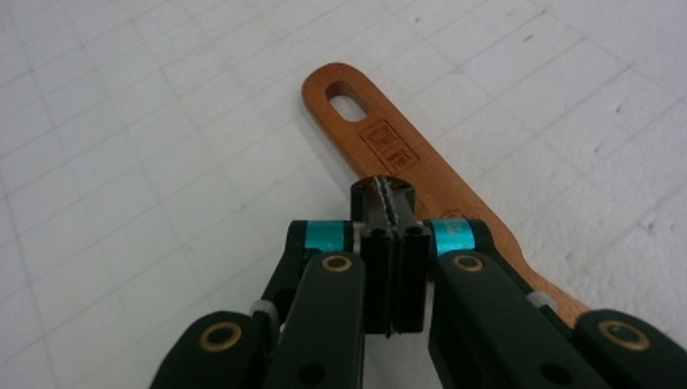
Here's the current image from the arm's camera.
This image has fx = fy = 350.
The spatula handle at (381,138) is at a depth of 4.8 inches.
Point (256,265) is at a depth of 4.4 inches.
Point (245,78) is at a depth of 5.6 inches.
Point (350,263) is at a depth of 2.7 inches.
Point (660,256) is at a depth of 4.0 inches.
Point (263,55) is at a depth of 5.8 inches.
